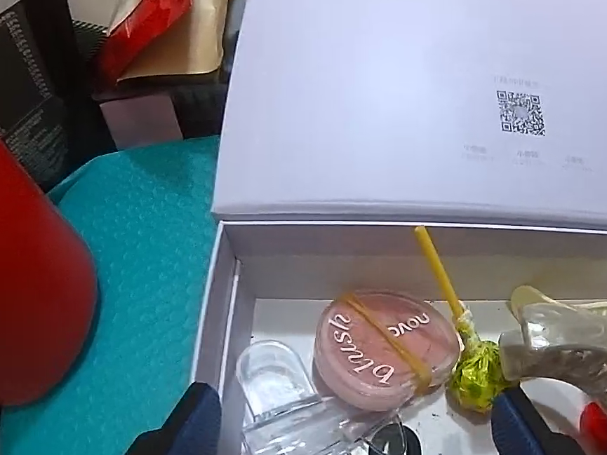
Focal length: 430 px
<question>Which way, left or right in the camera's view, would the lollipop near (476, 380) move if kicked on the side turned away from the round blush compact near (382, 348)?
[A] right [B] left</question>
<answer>B</answer>
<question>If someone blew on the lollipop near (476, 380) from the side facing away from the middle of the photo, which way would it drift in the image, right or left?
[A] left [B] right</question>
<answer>A</answer>
